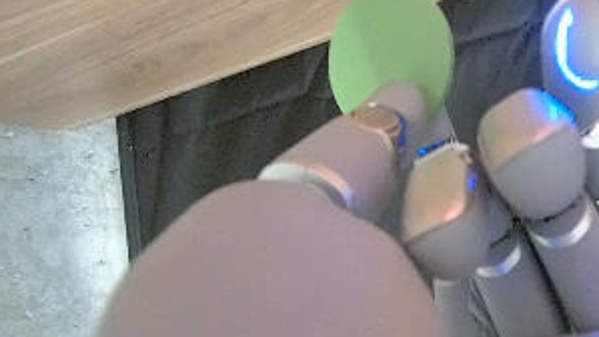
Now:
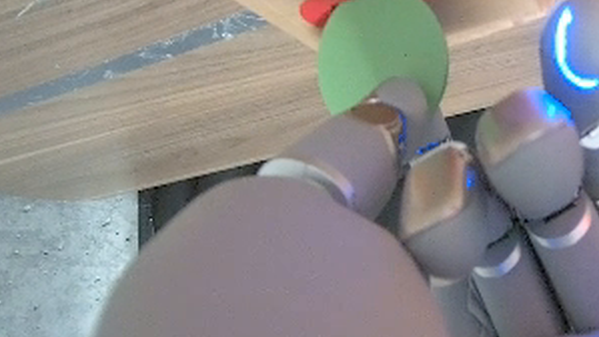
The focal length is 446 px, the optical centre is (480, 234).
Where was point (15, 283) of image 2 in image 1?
[4, 205]
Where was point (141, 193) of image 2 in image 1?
[118, 120]
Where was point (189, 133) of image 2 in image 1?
[145, 35]
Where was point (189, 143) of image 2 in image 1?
[148, 49]
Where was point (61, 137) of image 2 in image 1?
[20, 39]
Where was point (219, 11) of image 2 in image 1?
out of view
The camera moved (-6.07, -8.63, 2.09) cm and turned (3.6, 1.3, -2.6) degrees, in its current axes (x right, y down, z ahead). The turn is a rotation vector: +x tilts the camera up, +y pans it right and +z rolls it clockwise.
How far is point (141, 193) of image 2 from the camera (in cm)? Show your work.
Match in image 1: (118, 120)
Lens distortion: small, but non-square pixels can throw off triangulation
Depth by eye ≈ 67.8 cm
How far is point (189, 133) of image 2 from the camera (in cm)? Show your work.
Match in image 1: (145, 35)
Lens distortion: small, but non-square pixels can throw off triangulation
Depth by eye ≈ 45.7 cm
